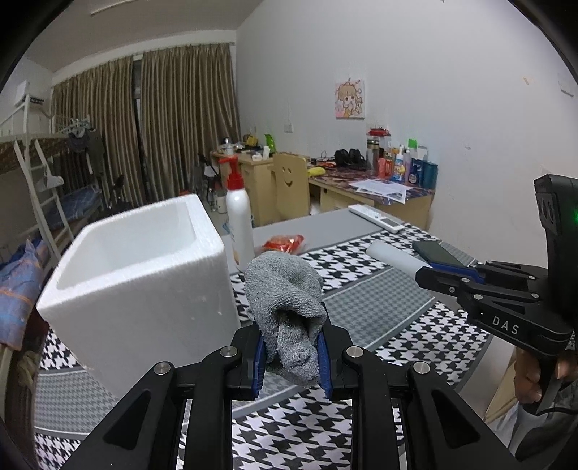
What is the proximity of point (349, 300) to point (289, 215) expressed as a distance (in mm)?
1094

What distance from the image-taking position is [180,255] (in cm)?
14.0

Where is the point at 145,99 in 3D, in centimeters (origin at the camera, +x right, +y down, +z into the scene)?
(-226.5, -236.5, 229.1)

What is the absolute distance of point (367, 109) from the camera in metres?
1.22

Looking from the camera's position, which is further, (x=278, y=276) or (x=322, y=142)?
(x=322, y=142)

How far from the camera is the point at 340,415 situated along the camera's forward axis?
0.582 feet

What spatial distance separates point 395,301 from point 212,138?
3.79 metres

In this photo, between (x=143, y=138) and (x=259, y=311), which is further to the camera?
(x=143, y=138)

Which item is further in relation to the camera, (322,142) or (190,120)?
(190,120)

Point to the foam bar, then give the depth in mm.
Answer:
(391, 255), 192 mm

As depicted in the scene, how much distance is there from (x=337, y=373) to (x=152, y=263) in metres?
0.13

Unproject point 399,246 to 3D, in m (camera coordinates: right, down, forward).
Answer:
(0.253, -0.013, 0.474)

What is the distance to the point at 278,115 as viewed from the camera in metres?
2.19

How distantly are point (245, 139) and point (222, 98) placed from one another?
1105 millimetres

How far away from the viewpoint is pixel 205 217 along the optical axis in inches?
7.86

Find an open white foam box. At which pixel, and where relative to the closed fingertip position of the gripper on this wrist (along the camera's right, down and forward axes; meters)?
[141, 274], offset (-0.096, -0.020, -0.010)

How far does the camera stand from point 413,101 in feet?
3.02

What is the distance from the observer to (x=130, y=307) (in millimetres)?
122

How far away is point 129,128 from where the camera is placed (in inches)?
94.22

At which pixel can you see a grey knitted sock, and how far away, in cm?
[285,300], 8.9 cm
